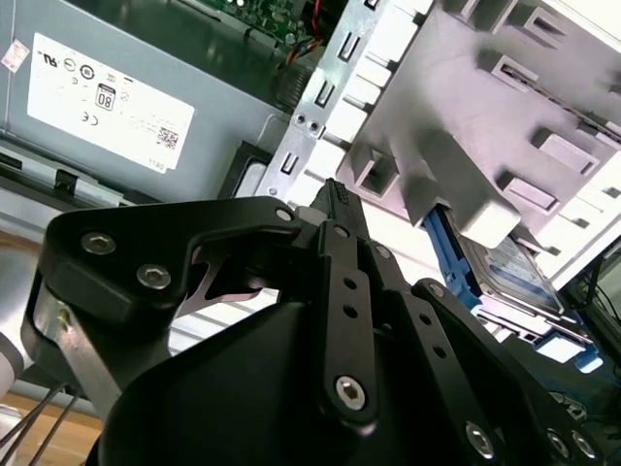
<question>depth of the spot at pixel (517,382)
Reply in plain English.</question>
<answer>The distance from the camera to the spot at pixel (517,382) is 4 inches.</answer>
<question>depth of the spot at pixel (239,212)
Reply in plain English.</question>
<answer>The picture puts the spot at pixel (239,212) at a depth of 4 inches.</answer>
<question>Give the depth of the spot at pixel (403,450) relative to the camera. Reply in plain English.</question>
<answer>From the viewpoint of this photo, the spot at pixel (403,450) is 3 inches away.</answer>
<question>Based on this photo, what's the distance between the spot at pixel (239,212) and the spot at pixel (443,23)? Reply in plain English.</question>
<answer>Taking depth into account, the spot at pixel (239,212) and the spot at pixel (443,23) are 11 inches apart.</answer>
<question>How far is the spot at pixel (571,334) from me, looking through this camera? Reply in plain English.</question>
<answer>The estimated depth of the spot at pixel (571,334) from the camera is 10 inches.</answer>
